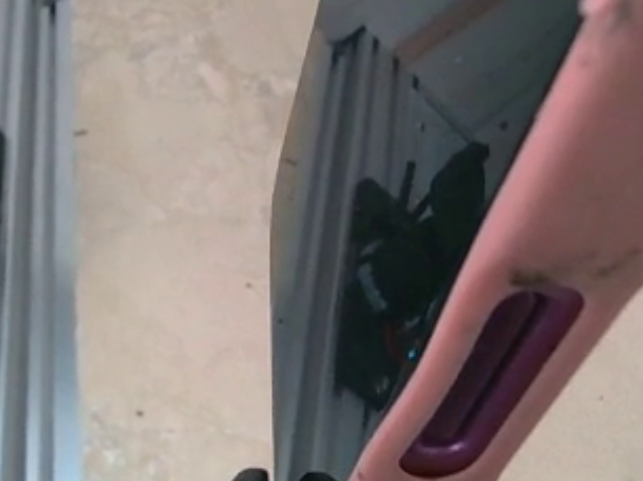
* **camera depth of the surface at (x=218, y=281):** 46.8 cm
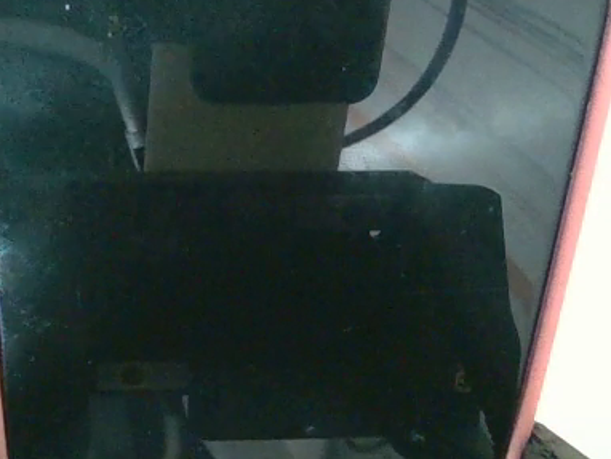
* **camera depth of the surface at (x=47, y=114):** 6.7 cm
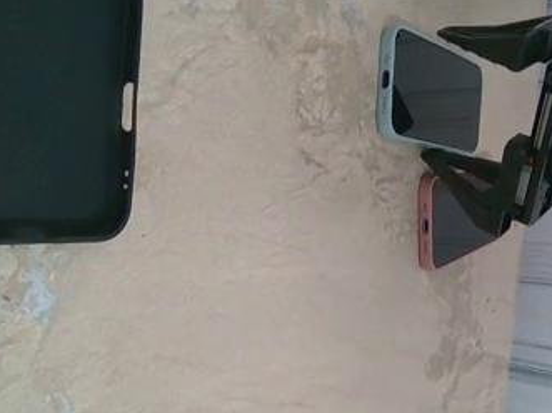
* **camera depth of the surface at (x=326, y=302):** 39.0 cm
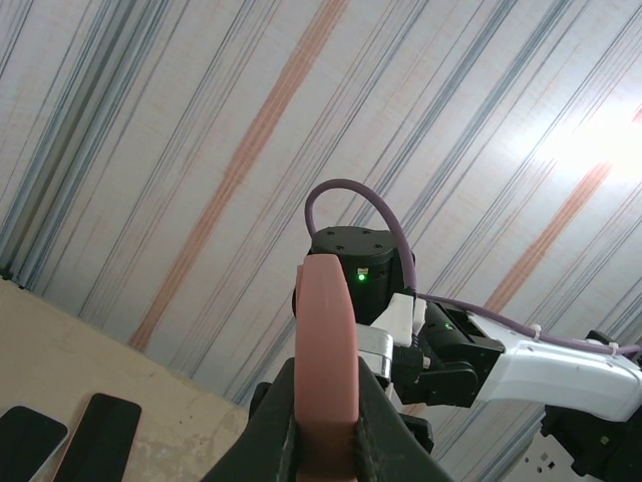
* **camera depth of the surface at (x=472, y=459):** 80.3 cm
